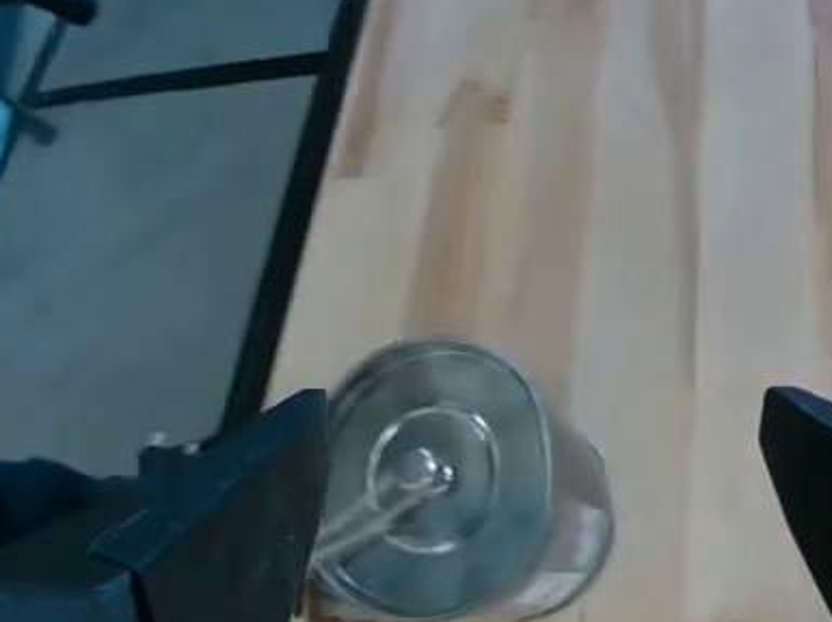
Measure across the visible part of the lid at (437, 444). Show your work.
True span ≈ 7.2 cm
Edges: (437, 340), (437, 618)
Span in pixels = 618 − 340 = 278 px
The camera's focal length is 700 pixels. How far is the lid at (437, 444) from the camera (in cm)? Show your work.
Distance from the camera = focal length × true span ÷ span in pixels = 700 × 7.2 ÷ 278 = 18.1 cm
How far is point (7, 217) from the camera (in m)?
1.819
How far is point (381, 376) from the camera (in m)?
0.200
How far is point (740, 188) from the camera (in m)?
0.288
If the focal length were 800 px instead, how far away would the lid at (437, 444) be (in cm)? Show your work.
Distance from the camera = focal length × true span ÷ span in pixels = 800 × 7.2 ÷ 278 = 20.7 cm
